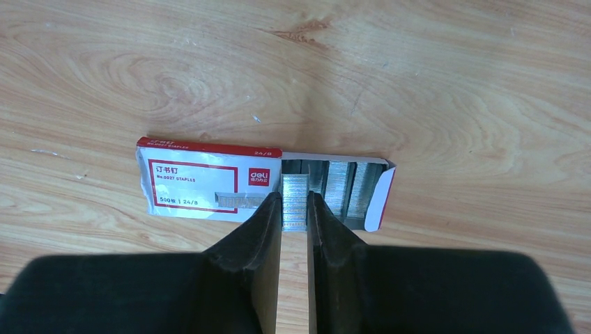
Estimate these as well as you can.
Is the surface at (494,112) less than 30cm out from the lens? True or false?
True.

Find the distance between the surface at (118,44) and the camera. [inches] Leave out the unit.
5

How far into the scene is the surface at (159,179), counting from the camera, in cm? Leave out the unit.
14

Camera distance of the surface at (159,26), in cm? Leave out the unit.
12

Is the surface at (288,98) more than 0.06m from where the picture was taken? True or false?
True.

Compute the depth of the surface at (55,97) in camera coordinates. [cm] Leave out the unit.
14

